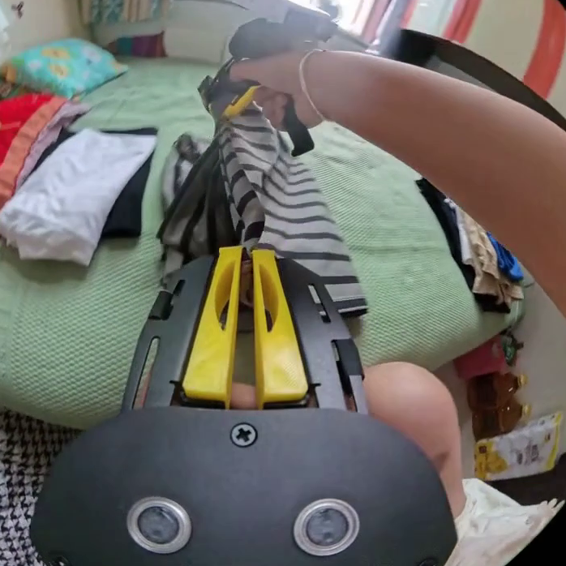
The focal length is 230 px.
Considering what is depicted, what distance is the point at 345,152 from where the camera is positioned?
762 millimetres

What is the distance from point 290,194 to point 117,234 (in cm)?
36.1

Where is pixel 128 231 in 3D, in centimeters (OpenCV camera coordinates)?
(-25.6, -8.3, 31.4)

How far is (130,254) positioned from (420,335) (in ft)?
1.991

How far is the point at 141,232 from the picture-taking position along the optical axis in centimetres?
33.1

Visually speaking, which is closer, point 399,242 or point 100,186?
point 100,186

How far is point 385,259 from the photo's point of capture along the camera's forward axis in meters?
0.536

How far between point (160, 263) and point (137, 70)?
141.1 cm

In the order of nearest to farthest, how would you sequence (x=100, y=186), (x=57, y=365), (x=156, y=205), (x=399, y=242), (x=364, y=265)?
(x=57, y=365), (x=100, y=186), (x=156, y=205), (x=364, y=265), (x=399, y=242)

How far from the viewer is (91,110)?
0.468 meters

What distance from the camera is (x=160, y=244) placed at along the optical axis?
1.126ft

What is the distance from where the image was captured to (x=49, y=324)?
21.9 cm

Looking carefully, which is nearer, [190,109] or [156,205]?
[156,205]

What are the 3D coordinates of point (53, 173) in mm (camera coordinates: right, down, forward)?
(-454, -213, 263)

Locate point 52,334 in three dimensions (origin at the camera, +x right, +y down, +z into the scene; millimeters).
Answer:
(-334, 88, 217)

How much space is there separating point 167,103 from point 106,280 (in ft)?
2.501

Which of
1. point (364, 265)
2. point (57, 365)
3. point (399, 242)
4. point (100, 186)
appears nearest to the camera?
point (57, 365)

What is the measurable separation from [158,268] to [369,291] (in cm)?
40.7

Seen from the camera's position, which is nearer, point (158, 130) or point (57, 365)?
point (57, 365)

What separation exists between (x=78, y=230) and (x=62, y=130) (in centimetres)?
44.9

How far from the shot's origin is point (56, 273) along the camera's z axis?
253mm

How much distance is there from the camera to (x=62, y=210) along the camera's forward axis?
24.2cm

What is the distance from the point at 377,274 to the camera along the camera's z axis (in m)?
0.501
